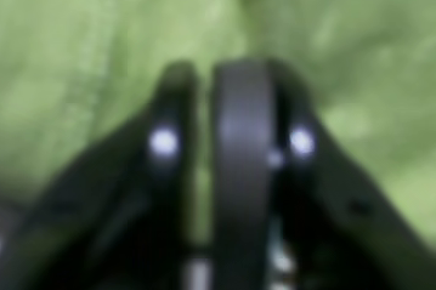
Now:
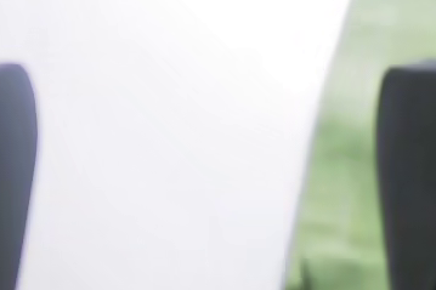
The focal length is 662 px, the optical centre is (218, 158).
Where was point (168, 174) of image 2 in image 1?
out of view
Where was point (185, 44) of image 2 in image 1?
out of view
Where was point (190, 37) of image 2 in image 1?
out of view
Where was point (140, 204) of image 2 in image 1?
out of view
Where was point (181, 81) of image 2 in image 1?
out of view
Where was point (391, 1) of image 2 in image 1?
out of view
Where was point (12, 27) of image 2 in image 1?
out of view
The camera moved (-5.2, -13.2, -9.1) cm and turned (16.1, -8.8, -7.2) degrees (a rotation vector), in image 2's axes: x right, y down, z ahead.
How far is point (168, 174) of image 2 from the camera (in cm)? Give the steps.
Match in image 1: out of view, so can't triangulate
Depth ≈ 24.4 cm
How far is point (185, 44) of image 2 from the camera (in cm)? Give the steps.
Match in image 1: out of view, so can't triangulate
Depth ≈ 25.2 cm
